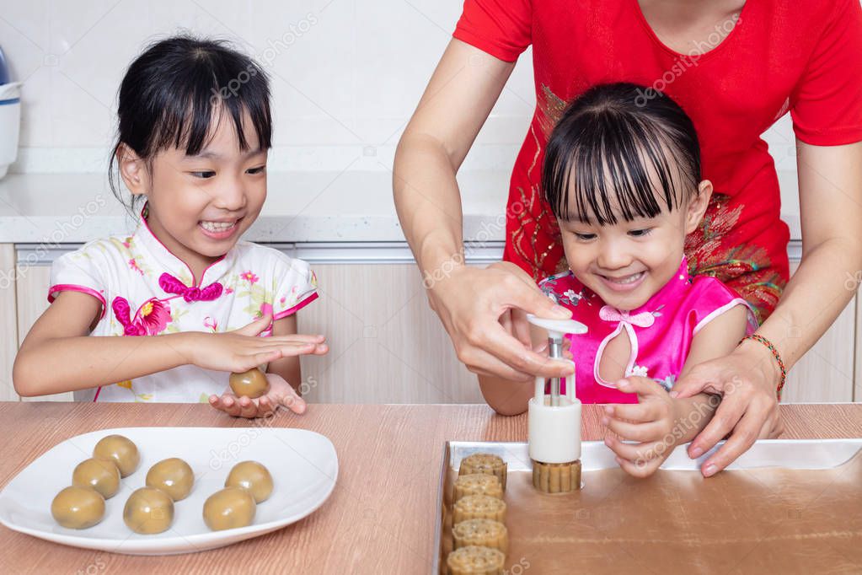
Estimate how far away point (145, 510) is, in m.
0.779
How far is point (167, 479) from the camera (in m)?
0.854
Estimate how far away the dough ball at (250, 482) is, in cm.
84.9
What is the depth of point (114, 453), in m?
0.904
